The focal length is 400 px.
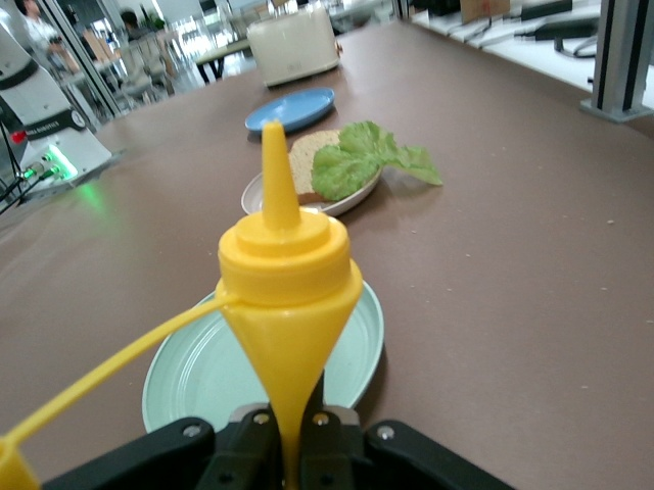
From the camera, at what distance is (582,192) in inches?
15.35

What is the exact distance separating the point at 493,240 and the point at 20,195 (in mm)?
1087

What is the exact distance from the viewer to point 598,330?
269mm

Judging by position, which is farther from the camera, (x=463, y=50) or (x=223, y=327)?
(x=463, y=50)

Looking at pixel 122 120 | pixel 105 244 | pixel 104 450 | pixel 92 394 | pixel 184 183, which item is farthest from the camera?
pixel 122 120

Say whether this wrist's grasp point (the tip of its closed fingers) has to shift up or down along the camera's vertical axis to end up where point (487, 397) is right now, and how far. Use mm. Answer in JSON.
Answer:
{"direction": "down", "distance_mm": 38}

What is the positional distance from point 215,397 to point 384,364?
0.447 feet

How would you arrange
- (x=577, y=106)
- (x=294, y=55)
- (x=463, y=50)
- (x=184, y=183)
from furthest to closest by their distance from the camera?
(x=294, y=55)
(x=463, y=50)
(x=184, y=183)
(x=577, y=106)

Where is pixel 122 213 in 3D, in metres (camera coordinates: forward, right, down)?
(0.697, -0.367, -0.058)

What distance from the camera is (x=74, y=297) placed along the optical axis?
511 mm

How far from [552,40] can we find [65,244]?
99.2 centimetres

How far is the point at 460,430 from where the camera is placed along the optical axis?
243 mm

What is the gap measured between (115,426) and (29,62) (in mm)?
888

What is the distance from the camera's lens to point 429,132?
0.603 m

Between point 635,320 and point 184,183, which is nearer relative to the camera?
point 635,320

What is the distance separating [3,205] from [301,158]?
33.87 inches

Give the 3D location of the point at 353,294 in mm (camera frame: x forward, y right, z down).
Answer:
(116, 7, 14)

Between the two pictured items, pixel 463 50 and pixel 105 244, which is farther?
pixel 463 50

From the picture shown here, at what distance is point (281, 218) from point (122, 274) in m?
0.493

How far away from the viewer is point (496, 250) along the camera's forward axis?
360mm

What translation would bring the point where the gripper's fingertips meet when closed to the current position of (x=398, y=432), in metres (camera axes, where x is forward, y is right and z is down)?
(-0.056, 0.030, -0.009)

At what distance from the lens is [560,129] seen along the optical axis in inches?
19.71

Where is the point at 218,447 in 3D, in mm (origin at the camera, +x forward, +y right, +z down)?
(110, -31, 56)

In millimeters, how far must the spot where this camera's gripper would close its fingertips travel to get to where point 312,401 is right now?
41

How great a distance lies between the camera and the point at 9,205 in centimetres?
94.2

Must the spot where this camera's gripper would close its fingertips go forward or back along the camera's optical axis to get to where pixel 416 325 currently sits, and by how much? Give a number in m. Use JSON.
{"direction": "forward", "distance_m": 0.154}

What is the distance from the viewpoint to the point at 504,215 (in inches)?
15.60
